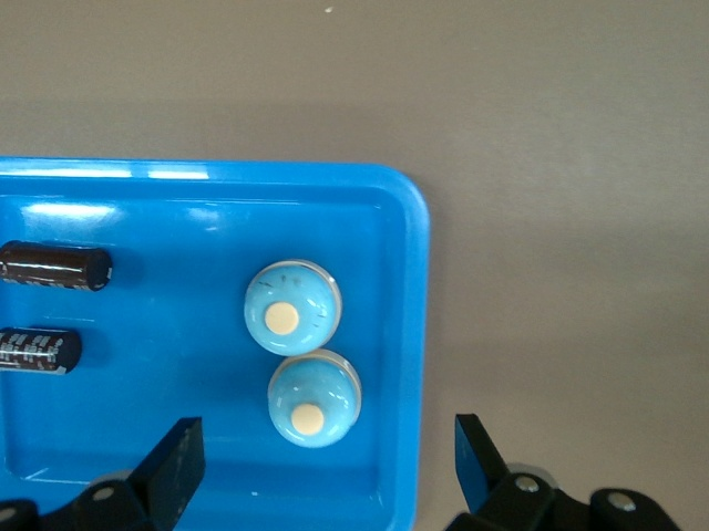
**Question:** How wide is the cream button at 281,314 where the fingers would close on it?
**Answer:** 2.0 cm

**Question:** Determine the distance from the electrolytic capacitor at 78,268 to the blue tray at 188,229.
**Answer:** 7.3 cm

